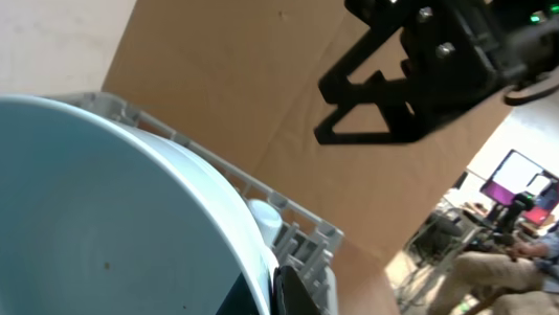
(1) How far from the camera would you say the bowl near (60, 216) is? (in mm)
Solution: 122 millimetres
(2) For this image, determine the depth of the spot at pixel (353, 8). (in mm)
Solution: 267 millimetres
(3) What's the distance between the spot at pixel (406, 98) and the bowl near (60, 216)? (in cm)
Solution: 16.6 centimetres
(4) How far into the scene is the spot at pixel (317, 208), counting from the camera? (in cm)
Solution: 80.8 centimetres
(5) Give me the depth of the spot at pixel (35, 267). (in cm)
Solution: 12.1 centimetres
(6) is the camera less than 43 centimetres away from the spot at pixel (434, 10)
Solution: yep
